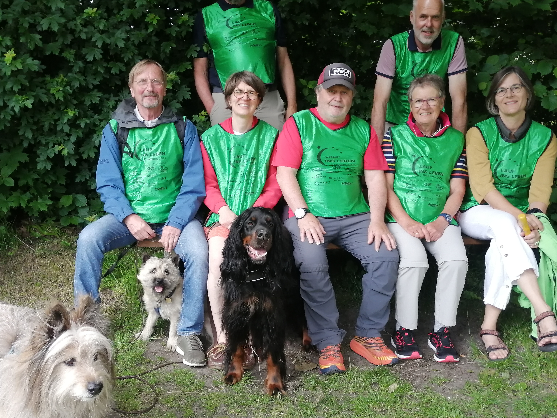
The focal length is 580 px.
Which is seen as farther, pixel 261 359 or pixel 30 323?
pixel 261 359

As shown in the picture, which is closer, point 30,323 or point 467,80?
point 30,323

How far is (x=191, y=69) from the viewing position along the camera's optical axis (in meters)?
4.91

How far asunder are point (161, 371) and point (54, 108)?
233cm

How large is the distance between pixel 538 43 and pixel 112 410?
4.21m

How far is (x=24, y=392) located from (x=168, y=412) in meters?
1.03

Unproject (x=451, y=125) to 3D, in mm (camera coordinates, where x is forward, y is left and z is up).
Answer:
(4337, -1272, 612)

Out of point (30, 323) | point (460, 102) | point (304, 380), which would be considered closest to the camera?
point (30, 323)

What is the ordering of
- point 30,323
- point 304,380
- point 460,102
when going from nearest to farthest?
point 30,323 → point 304,380 → point 460,102

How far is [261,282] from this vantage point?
133 inches

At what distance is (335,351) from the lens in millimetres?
3619

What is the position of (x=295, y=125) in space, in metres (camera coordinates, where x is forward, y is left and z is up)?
(3.89, -0.11, 0.56)

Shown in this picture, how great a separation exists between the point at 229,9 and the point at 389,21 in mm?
1389

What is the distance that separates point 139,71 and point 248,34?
100 centimetres

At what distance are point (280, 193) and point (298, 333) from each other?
0.99m

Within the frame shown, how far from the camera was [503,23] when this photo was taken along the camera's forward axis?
5.04 metres

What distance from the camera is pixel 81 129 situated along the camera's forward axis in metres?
4.66

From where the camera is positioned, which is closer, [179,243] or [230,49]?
[179,243]

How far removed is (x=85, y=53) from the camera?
14.9 ft

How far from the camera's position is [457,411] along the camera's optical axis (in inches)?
125

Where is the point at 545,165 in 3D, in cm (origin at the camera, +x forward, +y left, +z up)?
(402, -181, 29)

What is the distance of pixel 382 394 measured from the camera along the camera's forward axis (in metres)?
3.32

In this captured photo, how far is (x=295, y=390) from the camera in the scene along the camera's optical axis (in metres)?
3.39
